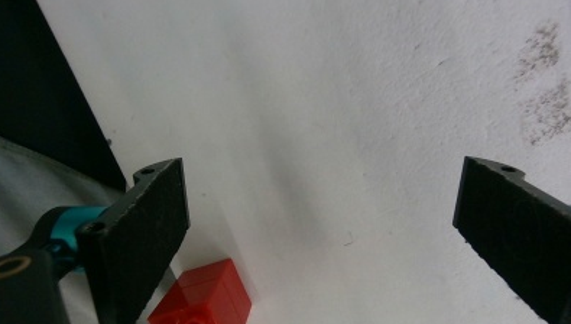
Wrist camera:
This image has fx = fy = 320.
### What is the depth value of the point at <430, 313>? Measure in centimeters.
Close to 17.0 centimeters.

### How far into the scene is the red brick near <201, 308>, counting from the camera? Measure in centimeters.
It's roughly 13.6 centimeters from the lens.

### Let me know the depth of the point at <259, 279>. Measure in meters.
The point at <259, 279> sits about 0.173 meters away.

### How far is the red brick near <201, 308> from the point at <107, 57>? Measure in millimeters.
Close to 128 millimeters.

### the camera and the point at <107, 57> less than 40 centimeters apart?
yes

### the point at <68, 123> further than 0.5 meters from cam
no

